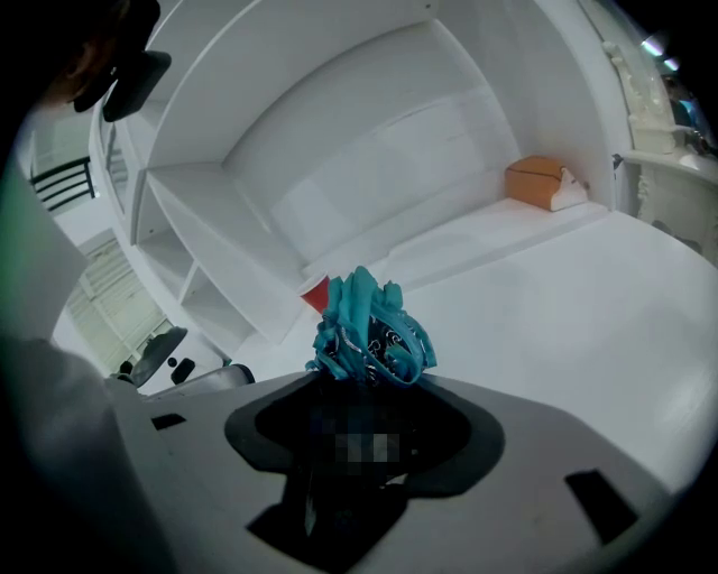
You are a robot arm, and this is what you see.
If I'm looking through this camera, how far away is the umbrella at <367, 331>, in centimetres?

9.0

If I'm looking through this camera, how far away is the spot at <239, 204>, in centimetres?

38.9

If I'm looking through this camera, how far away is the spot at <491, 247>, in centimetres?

22.5

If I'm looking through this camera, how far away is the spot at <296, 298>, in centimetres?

47.0

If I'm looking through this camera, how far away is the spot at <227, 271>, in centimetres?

31.1

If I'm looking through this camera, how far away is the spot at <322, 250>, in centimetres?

49.0

